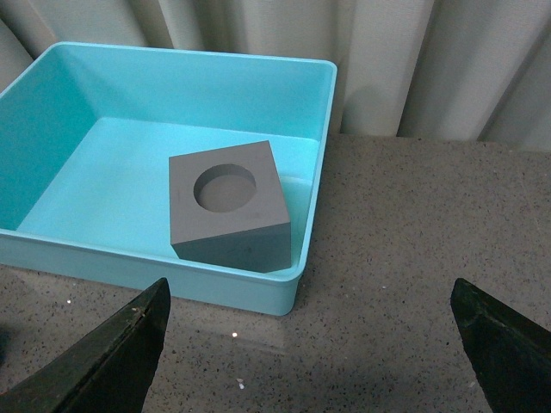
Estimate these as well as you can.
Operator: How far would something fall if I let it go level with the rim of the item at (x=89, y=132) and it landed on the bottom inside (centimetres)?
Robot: 10 centimeters
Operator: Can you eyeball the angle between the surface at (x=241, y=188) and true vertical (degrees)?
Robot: 87 deg
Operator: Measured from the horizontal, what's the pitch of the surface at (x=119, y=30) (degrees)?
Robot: 85 deg
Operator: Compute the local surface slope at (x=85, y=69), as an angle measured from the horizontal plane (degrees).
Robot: 88 deg
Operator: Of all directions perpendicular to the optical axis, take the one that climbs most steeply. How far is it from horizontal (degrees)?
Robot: 36 deg
